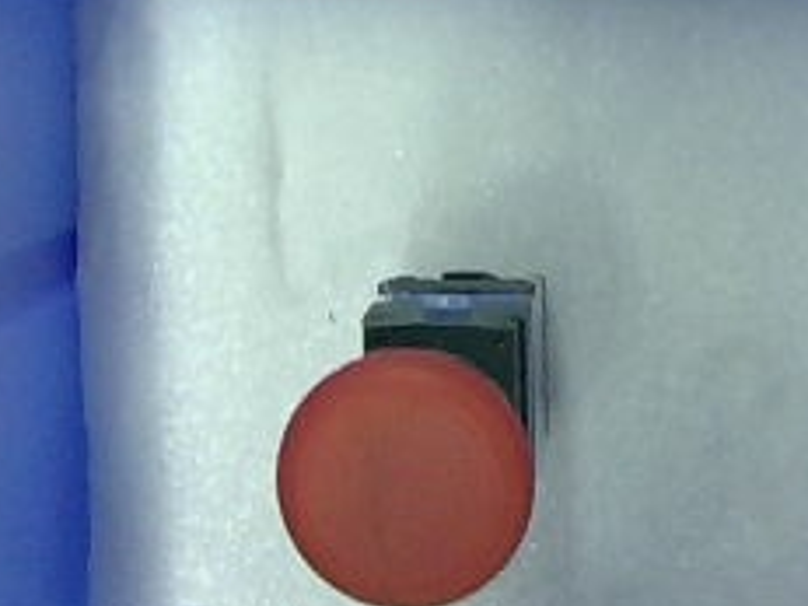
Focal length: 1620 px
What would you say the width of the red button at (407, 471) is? ~3.8cm
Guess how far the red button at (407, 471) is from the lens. ~23.9cm
